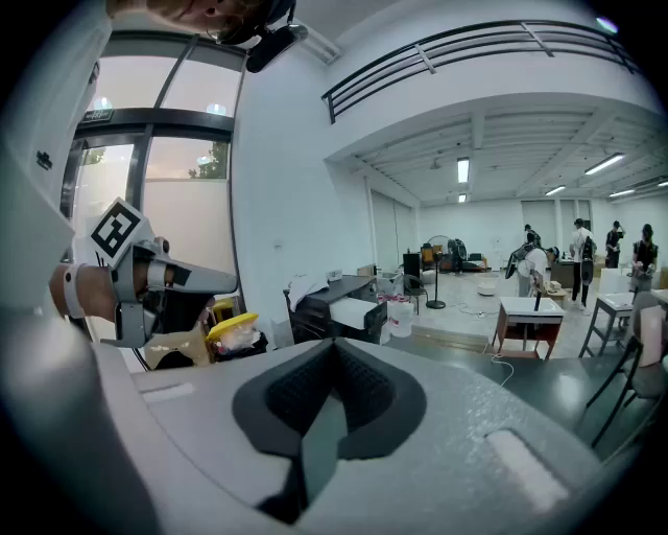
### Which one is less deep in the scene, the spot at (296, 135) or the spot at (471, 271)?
The spot at (296, 135)

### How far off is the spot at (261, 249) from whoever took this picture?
Roughly 1.45m

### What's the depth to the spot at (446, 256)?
Roughly 4.77m

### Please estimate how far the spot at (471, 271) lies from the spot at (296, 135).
Roughly 6.31m

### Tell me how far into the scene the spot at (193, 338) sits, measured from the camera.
Roughly 0.84m

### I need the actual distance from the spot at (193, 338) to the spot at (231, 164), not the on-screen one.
Roughly 1.63m

